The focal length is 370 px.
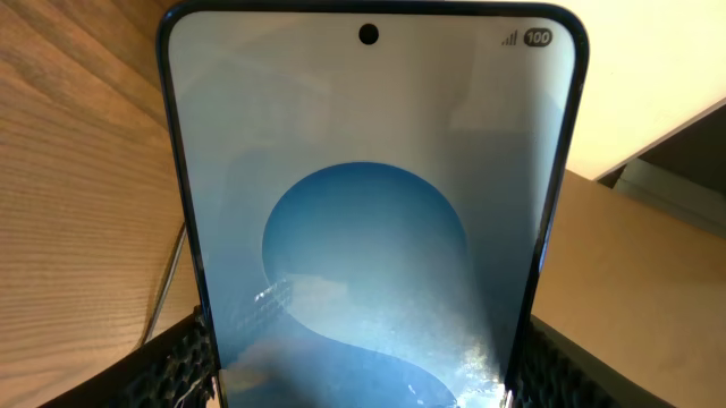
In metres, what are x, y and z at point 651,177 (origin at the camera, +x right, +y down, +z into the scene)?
(0.578, -0.055, 0.738)

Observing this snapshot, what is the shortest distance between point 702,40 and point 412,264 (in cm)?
46.3

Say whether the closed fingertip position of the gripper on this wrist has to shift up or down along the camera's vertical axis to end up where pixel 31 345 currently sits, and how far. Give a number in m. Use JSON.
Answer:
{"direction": "down", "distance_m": 0.055}

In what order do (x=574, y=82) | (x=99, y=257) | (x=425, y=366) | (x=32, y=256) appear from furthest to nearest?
(x=99, y=257), (x=32, y=256), (x=425, y=366), (x=574, y=82)

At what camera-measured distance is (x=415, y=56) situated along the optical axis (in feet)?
0.21

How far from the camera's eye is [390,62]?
0.07m

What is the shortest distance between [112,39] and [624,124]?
637 mm

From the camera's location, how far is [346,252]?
8.0 centimetres

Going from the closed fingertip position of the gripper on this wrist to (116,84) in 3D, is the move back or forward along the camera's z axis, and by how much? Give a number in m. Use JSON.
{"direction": "forward", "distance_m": 0.097}

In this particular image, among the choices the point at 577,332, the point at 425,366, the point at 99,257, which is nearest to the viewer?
the point at 425,366

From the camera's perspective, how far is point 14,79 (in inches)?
6.10

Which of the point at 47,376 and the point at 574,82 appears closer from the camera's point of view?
the point at 574,82

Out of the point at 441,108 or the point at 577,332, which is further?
the point at 577,332

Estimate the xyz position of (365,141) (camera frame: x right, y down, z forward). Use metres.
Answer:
(0.000, -0.012, 0.071)

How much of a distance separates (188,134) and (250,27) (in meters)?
0.02

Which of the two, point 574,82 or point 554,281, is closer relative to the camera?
point 574,82

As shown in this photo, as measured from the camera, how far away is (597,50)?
17.65 inches

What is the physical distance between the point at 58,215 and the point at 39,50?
3.55 inches

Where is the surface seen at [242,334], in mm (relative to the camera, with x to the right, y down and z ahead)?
(-30, 31, 88)

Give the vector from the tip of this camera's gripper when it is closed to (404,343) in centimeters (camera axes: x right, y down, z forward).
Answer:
(1.0, 0.0, -0.7)

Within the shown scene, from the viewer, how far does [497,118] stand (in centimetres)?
6.8

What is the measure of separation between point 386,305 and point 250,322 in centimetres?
3.3

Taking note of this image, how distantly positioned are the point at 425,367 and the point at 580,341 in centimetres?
77.1

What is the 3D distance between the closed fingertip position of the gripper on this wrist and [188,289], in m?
0.31

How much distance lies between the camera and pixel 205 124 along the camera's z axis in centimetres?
7.1

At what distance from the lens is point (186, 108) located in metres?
0.07

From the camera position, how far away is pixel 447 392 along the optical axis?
92 mm
